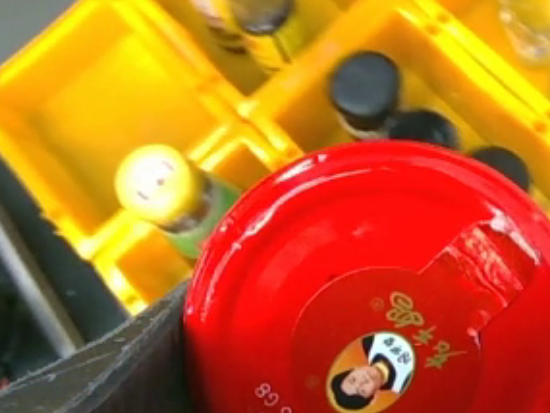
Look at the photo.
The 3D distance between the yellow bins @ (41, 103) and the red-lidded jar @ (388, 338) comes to 50.1 cm.
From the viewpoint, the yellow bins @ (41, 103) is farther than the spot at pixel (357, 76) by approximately 16.3 cm.
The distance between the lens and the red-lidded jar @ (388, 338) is 11.3 cm.
